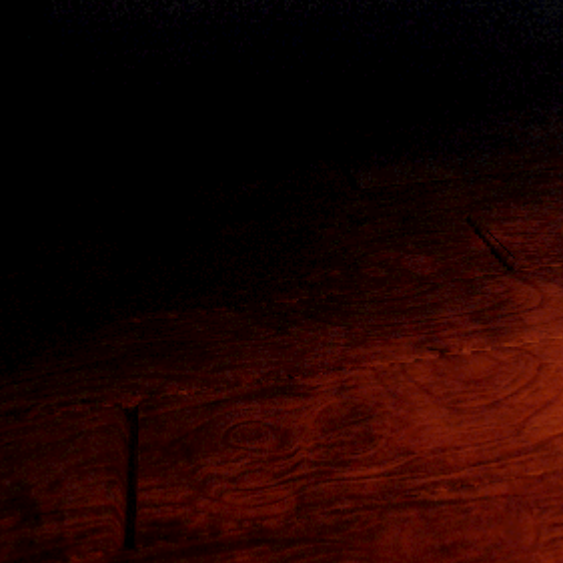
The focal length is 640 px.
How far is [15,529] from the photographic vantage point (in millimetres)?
820

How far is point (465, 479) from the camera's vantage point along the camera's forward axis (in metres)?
0.85

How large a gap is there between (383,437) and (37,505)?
0.46m

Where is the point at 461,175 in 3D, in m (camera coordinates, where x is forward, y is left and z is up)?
(1.70, -0.49, 0.29)

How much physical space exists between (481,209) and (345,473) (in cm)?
87

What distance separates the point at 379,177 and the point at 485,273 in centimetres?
53

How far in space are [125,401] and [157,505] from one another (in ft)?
0.69

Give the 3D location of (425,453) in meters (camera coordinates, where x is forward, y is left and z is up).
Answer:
(0.89, -0.20, -0.23)

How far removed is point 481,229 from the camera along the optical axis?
4.69 ft

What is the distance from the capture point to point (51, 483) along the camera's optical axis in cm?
88

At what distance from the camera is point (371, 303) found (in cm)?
120

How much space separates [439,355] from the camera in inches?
41.8

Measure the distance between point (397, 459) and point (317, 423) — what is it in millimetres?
127

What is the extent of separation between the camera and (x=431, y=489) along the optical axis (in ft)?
2.75

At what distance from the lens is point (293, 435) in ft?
3.05

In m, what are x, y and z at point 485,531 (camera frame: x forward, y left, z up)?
(0.78, -0.24, -0.29)

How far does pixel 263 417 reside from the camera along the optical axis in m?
0.96
